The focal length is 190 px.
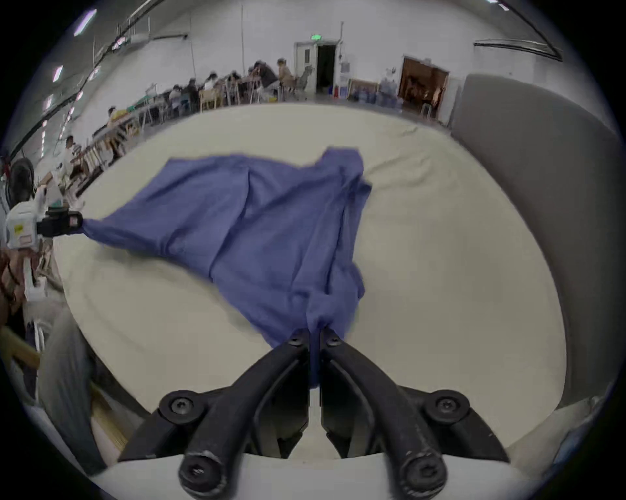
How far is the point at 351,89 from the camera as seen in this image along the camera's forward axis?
4291 millimetres

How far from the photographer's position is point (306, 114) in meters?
0.759

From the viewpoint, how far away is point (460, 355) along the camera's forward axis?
0.152 metres

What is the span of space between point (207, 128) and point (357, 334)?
3.271 ft

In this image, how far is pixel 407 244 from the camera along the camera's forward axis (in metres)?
0.254

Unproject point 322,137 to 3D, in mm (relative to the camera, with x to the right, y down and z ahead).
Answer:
(32, -359, 519)

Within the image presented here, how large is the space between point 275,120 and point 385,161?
1.800 feet

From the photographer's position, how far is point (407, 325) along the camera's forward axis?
0.182 metres

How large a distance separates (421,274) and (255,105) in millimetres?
1430

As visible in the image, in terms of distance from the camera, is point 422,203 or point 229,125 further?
point 229,125

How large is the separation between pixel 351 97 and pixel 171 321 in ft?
21.770

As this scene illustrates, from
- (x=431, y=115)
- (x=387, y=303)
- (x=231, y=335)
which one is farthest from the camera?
(x=431, y=115)

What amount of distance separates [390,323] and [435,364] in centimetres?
7.6

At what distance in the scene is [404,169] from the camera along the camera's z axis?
40.9cm

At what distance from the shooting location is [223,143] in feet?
1.641

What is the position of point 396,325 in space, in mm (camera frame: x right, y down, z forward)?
(94, 84, 183)

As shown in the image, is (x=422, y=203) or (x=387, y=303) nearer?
(x=387, y=303)

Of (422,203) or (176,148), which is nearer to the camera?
(422,203)

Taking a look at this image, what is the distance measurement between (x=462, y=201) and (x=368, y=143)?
0.337 metres

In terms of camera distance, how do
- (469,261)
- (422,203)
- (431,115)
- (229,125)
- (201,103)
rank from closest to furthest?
(469,261) → (422,203) → (229,125) → (201,103) → (431,115)

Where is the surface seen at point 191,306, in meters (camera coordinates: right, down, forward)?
(-0.143, 0.066, 0.183)

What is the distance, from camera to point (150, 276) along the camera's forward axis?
7.89 inches

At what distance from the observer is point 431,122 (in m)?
4.085
